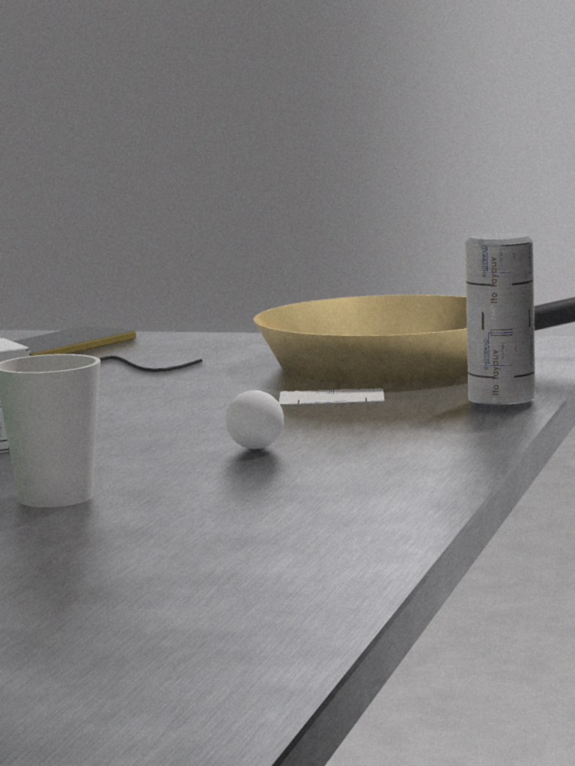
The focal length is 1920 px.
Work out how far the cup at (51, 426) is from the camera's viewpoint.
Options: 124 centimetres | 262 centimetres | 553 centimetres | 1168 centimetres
124 centimetres
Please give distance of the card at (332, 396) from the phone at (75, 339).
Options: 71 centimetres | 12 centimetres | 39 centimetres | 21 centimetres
39 centimetres
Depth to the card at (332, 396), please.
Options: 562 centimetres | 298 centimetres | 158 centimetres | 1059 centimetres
158 centimetres
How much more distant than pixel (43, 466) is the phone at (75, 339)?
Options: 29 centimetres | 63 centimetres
63 centimetres
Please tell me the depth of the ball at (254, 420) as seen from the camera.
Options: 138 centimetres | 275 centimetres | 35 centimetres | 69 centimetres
138 centimetres
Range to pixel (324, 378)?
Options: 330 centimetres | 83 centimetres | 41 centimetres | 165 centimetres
165 centimetres
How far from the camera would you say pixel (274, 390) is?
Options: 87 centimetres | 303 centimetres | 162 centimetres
162 centimetres
